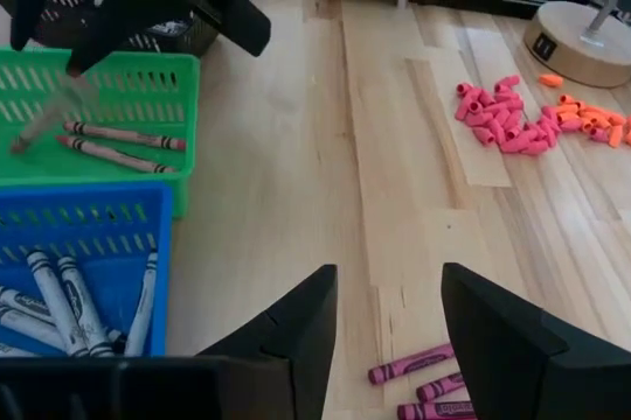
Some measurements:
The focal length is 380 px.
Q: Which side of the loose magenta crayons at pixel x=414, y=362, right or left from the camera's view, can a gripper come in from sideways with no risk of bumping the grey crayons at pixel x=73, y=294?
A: right
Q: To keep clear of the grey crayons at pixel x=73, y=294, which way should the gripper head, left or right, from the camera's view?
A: right
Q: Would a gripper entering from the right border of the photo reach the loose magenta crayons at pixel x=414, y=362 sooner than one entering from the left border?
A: yes
